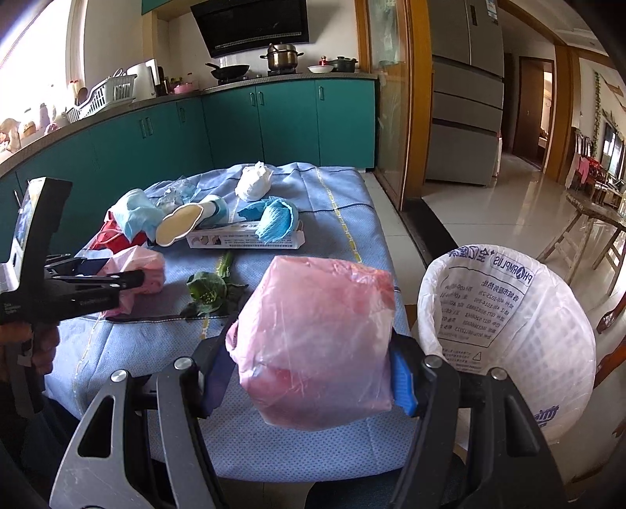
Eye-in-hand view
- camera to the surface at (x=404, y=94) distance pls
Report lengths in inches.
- The camera is 38.8 in from the surface at (x=404, y=94).
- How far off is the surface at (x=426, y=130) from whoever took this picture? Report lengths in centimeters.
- I'd say 115.0 cm.
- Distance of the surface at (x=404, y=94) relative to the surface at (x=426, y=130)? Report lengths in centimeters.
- Around 27.2 cm.
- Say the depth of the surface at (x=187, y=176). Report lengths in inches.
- Somewhere near 53.1 in.
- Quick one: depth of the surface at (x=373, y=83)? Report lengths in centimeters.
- About 135.2 cm from the camera.
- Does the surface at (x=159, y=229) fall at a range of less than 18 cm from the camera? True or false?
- false
